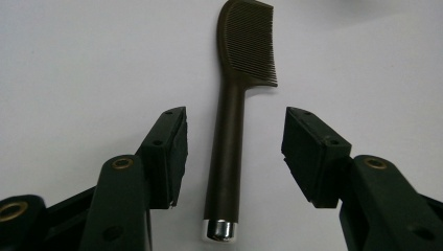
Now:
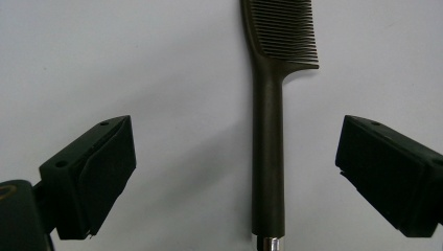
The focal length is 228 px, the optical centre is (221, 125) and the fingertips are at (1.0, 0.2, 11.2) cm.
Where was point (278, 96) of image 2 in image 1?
[240, 98]
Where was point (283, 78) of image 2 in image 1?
[247, 88]
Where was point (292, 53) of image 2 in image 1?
[255, 71]
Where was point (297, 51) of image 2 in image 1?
[259, 69]
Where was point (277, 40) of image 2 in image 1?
[243, 58]
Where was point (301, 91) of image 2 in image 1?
[263, 104]
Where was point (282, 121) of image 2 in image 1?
[243, 120]
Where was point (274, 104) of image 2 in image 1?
[236, 103]
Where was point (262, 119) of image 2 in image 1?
[225, 114]
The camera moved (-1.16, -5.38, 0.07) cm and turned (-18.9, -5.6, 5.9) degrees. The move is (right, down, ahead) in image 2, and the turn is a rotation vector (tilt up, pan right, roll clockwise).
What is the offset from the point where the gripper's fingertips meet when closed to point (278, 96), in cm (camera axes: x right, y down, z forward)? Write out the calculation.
Match in image 1: (240, 98)
Lens distortion: small
Without the rotation = (240, 98) rotated by (18.9, 5.6, -5.9) degrees = (259, 11)
Parallax in y = 11 - 96 = -85 px
Pixels from centre = 11 - 125 = -114 px
Depth = (focal length * move down - pixels from centre * move ahead) / parallax = (228 * (-5.38) - (-114) * 0.07) / (-85) = (-1226.64 - (-7.98)) / (-85) = -1218.66 / (-85) = 14.3 cm
Right of the camera = (x - centre x) * depth / focal length = (278 - 221) * 14.3 / 228 = 3.6 cm
Down from the camera = (y - centre y) * depth / focal length = (96 - 125) * 14.3 / 228 = -1.8 cm
Offset = (right, down, depth) - fingertips = (3.6, -1.8, 14.3) - (1.0, 0.2, 11.2) = (2.6, -2.0, 3.1) cm
Would closing now pinch that exact spot? no
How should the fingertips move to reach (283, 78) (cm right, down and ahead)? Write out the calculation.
Match in image 1: (247, 88)
Lens distortion: small
Without the rotation = (247, 88) rotated by (18.9, 5.6, -5.9) degrees = (266, -2)
Parallax in y = -2 - 78 = -80 px
Pixels from centre = -2 - 125 = -127 px
Depth = (focal length * move down - pixels from centre * move ahead) / parallax = (228 * (-5.38) - (-127) * 0.07) / (-80) = (-1226.64 - (-8.89)) / (-80) = -1217.75 / (-80) = 15.2 cm
Right of the camera = (x - centre x) * depth / focal length = (283 - 221) * 15.2 / 228 = 4.1 cm
Down from the camera = (y - centre y) * depth / focal length = (78 - 125) * 15.2 / 228 = -3.1 cm
Offset = (right, down, depth) - fingertips = (4.1, -3.1, 15.2) - (1.0, 0.2, 11.2) = (3.1, -3.3, 4.0) cm
Would closing now pinch that exact spot? no
